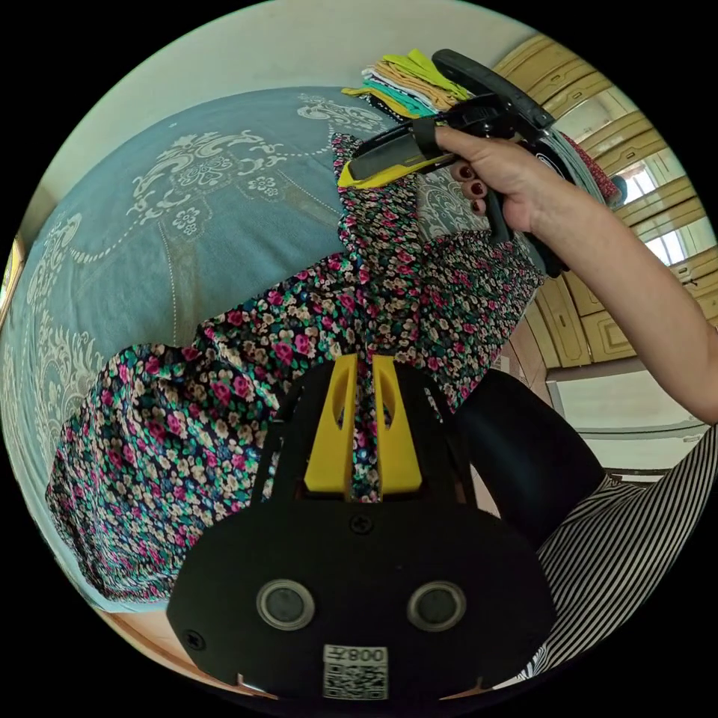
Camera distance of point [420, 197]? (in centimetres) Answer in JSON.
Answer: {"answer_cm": 34.2}
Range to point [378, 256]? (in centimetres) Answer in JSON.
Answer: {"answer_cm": 26.2}
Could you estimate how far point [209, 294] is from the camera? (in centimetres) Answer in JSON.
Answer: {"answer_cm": 20.9}
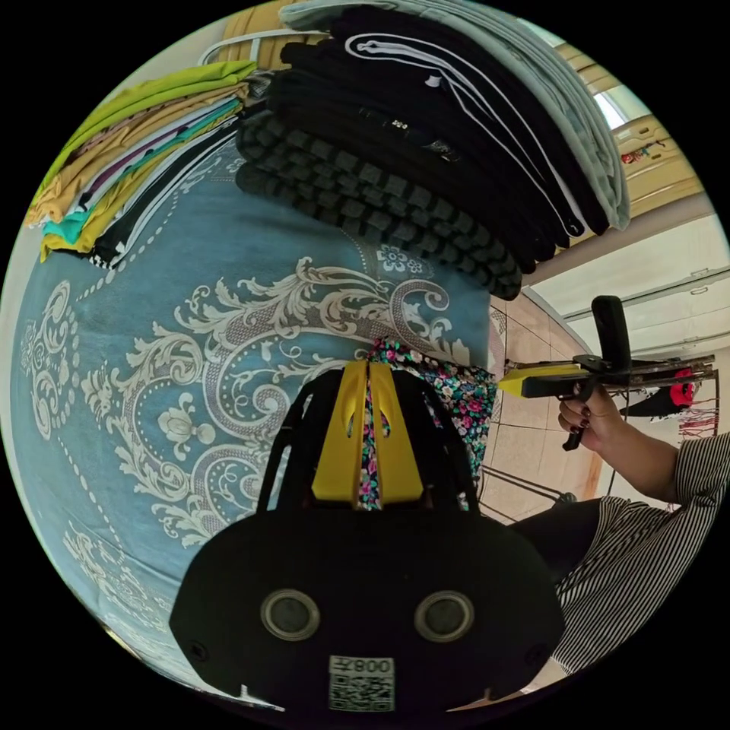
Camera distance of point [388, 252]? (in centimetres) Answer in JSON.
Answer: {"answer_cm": 26.1}
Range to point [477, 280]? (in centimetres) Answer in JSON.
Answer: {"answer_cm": 28.6}
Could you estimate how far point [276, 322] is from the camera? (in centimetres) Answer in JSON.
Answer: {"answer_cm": 21.3}
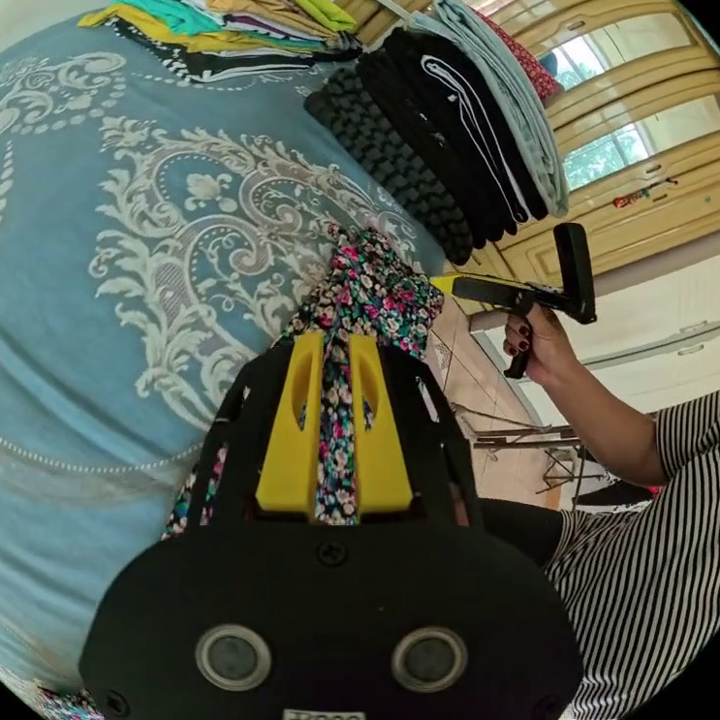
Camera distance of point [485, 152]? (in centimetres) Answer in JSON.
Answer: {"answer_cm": 37.6}
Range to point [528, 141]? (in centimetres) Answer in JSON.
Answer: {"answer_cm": 33.1}
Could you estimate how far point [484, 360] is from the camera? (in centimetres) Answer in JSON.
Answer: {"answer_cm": 202.1}
